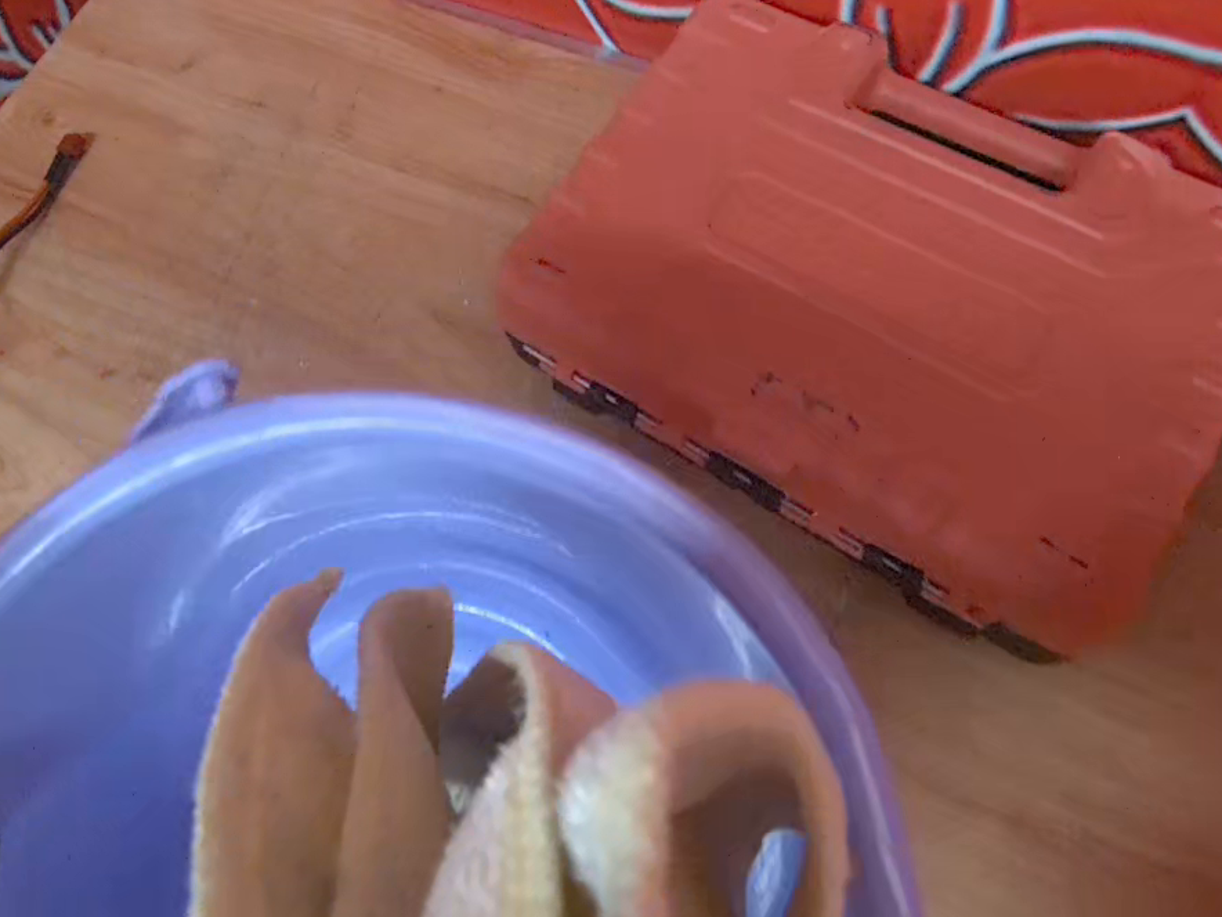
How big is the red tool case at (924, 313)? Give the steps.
Physical size ≈ 26.5 cm
Edge pixels: (594, 141), (1212, 464)
Size in the image = √((1212 − 594)² + (464 − 141)²) = 697 px
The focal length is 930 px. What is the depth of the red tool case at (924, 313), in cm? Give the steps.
Depth = focal length × physical size / size in the image = 930 × 26.5 / 697 = 35.4 cm
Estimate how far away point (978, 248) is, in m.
0.37
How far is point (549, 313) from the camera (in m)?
0.39
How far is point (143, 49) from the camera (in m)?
0.57
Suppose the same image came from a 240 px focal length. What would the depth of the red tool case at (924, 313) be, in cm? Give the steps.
Depth = focal length × physical size / size in the image = 240 × 26.5 / 697 = 9.1 cm
